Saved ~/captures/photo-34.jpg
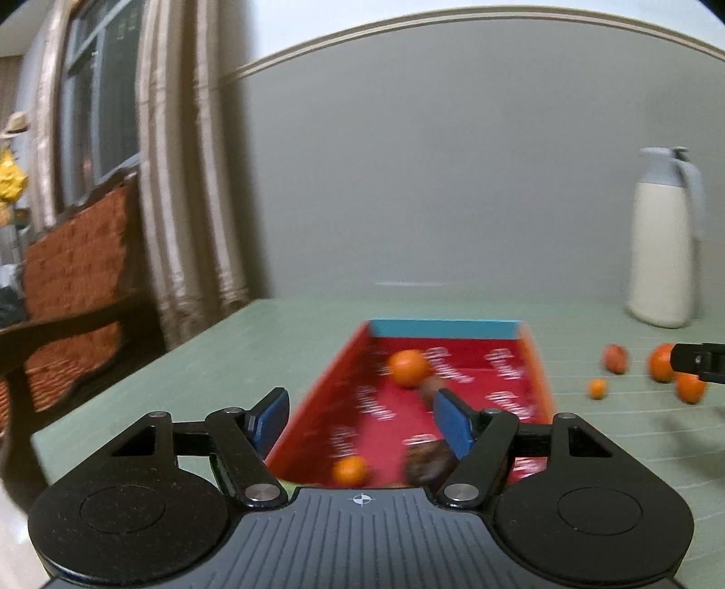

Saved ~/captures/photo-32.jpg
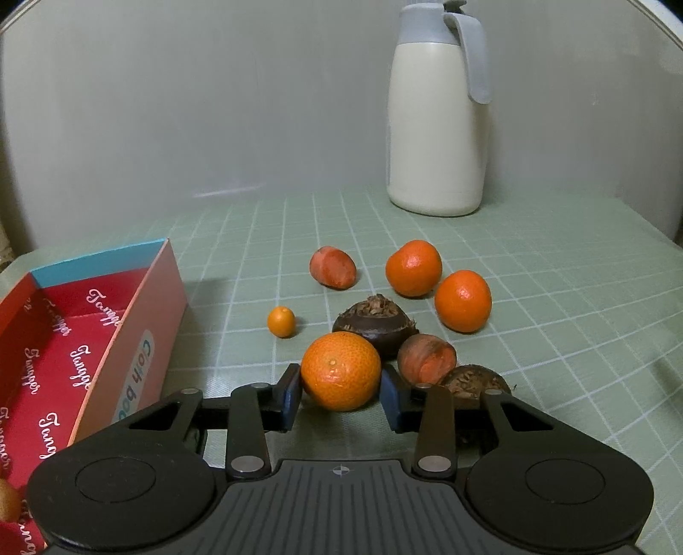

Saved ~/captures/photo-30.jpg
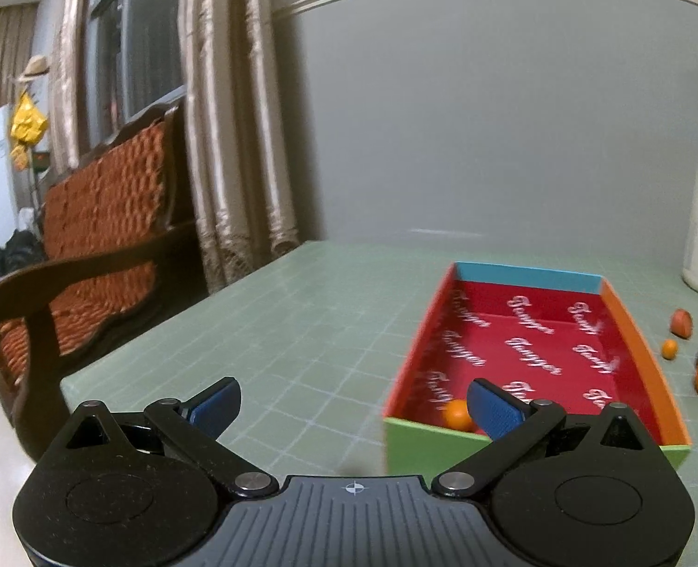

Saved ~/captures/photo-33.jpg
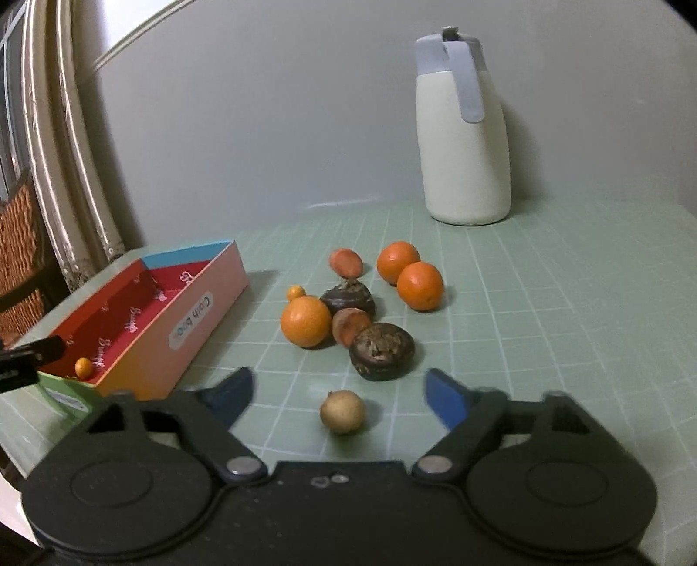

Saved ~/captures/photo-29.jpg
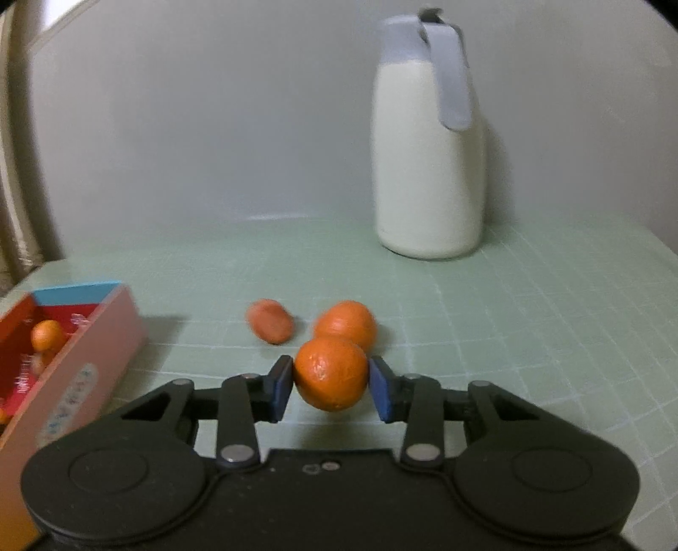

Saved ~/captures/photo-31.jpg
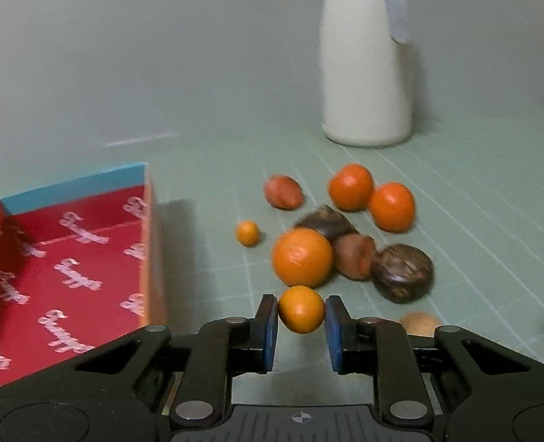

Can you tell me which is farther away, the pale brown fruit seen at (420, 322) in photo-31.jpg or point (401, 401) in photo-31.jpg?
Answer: The pale brown fruit seen at (420, 322) in photo-31.jpg.
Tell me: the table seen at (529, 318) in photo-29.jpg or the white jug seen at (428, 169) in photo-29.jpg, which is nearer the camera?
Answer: The table.
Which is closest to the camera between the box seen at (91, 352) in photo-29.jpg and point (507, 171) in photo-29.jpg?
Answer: The box seen at (91, 352) in photo-29.jpg.
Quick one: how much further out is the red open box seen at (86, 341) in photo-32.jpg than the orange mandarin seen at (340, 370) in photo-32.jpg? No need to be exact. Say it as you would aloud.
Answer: Six centimetres.
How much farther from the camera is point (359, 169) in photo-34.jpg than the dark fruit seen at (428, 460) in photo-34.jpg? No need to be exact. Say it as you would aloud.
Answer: Forty centimetres.
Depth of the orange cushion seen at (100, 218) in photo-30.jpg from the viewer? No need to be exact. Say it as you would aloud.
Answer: Ninety-three centimetres.
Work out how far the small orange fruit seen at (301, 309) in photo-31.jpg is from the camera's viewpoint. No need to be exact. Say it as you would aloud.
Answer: Thirteen centimetres.
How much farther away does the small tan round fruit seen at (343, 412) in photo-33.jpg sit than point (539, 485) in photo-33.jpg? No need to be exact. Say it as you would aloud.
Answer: Twelve centimetres.
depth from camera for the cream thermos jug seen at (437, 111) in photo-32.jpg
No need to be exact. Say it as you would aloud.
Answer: Twenty-nine centimetres.
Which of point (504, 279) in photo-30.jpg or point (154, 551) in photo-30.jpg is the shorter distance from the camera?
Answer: Point (154, 551) in photo-30.jpg.
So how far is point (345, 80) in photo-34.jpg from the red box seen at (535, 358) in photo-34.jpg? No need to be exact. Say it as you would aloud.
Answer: Fifty-nine centimetres.
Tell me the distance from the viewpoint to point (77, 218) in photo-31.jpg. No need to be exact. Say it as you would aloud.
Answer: Thirty-one centimetres.
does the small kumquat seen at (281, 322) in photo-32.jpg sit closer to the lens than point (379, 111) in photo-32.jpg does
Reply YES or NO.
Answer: YES.
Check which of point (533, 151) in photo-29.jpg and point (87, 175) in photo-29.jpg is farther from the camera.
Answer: Point (87, 175) in photo-29.jpg.
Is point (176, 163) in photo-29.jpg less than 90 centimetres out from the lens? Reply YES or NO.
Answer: YES.
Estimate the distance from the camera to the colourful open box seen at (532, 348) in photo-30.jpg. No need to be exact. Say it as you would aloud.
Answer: Twenty-eight centimetres.
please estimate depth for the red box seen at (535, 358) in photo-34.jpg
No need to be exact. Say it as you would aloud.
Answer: Twenty-five centimetres.
